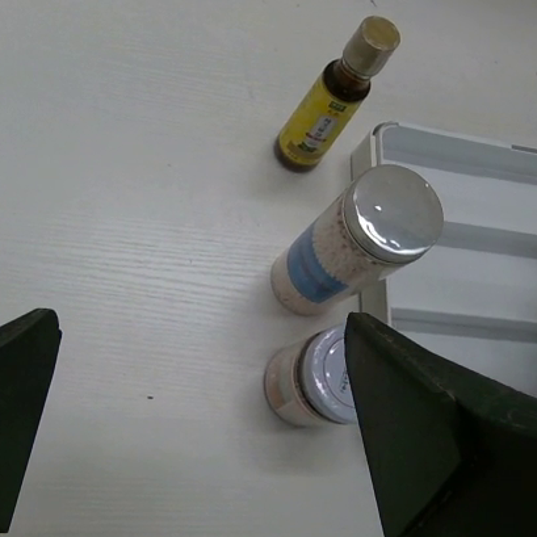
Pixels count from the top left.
nearer of the slim yellow-amber bottle at (x=339, y=89) and the cap at (x=391, y=206): The cap.
width (the cap at (x=391, y=206)): 0.055 metres.
depth at the tray: 0.474 metres.
estimated 3D distance, the cap at (x=391, y=206) to the tray at (x=532, y=279): 0.271 metres.
